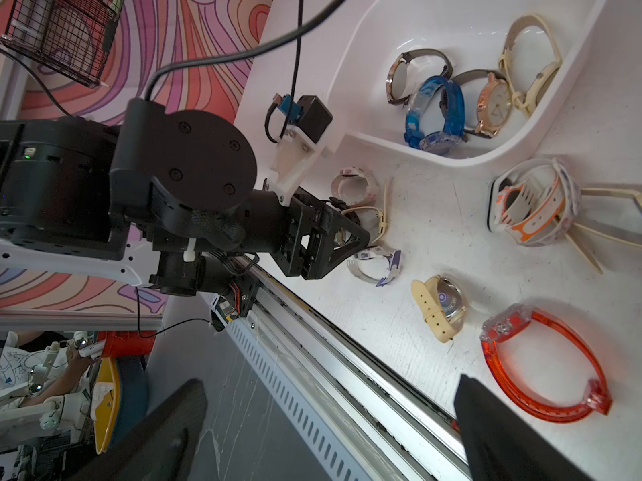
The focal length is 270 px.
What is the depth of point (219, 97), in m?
0.704
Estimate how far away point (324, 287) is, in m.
0.374
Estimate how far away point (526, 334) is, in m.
0.219
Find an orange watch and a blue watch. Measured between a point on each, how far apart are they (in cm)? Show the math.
Orange watch: at (500, 328), depth ≈ 20.4 cm
Blue watch: at (439, 142), depth ≈ 27.1 cm
Offset across the image ≈ 15.5 cm
Depth offset = 27.1 − 20.4 = 6.7 cm
Straight-line distance = √(offset across the image² + depth offset²) = √(15.5² + 6.7²) = 16.9 cm
